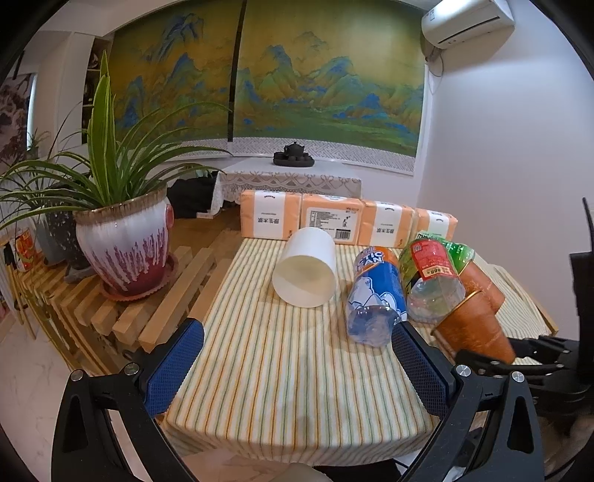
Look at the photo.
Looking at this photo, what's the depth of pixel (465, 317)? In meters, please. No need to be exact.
About 0.17 meters from the camera.
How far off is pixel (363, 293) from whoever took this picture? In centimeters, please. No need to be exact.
22 centimeters.
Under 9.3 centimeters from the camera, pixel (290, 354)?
no
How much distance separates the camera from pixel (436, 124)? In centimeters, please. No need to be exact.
Roughly 135 centimeters from the viewpoint.
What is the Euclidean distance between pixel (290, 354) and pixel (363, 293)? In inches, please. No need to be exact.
About 4 inches apart.
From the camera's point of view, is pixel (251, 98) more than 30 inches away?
yes
